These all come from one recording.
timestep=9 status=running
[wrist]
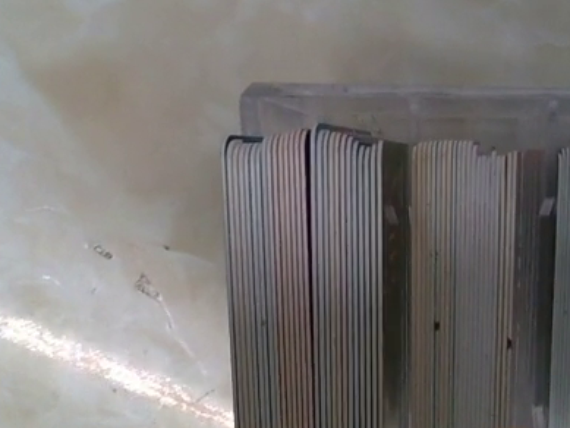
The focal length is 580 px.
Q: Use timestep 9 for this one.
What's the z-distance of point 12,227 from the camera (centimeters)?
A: 16.5
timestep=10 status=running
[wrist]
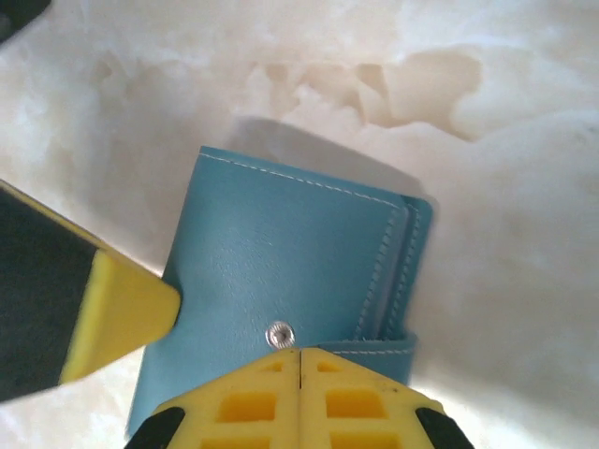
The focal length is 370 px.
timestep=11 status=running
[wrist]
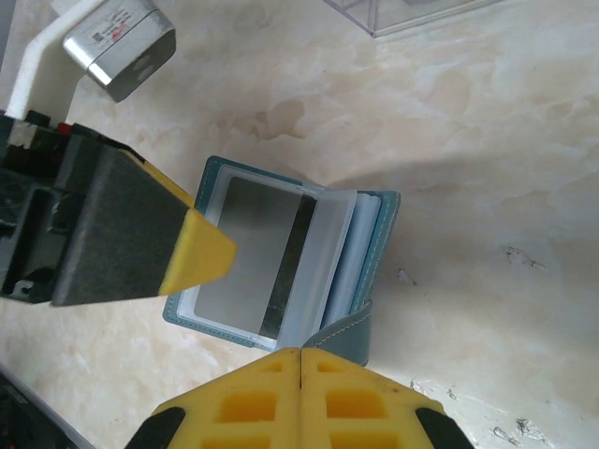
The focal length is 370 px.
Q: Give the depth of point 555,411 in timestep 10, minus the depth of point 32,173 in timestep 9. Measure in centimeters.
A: -6.1
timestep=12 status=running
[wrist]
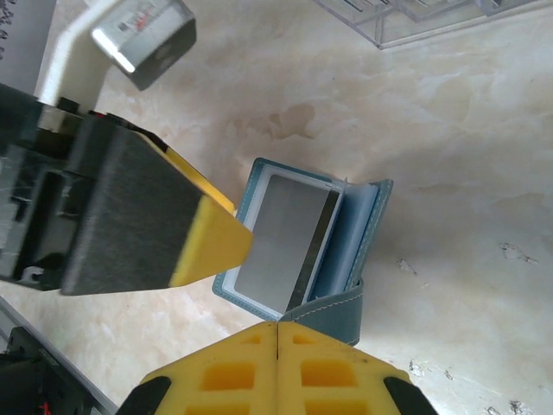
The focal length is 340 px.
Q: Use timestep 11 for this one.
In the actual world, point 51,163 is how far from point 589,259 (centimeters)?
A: 22.3
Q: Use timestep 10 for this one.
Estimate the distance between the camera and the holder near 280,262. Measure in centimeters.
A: 11.6
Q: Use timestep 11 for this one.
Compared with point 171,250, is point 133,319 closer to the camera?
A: nope
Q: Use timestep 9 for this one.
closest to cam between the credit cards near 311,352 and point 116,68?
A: credit cards near 311,352
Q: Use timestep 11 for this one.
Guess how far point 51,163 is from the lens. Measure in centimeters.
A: 14.7
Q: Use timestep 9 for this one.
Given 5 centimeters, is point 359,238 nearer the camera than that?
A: nope
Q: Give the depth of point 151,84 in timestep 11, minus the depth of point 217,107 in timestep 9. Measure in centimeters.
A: 15.9
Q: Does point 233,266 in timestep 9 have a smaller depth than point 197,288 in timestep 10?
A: yep
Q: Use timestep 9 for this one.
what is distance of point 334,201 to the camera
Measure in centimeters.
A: 8.9
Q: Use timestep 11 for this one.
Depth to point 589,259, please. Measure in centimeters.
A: 15.0
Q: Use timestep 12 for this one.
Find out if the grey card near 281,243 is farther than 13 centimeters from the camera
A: yep
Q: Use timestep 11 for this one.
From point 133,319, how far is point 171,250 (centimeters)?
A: 19.1
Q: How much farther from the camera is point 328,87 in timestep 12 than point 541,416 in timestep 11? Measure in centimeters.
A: 8.7
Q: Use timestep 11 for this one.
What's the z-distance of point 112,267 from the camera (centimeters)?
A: 13.1
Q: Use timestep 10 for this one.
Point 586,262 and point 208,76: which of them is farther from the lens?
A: point 208,76
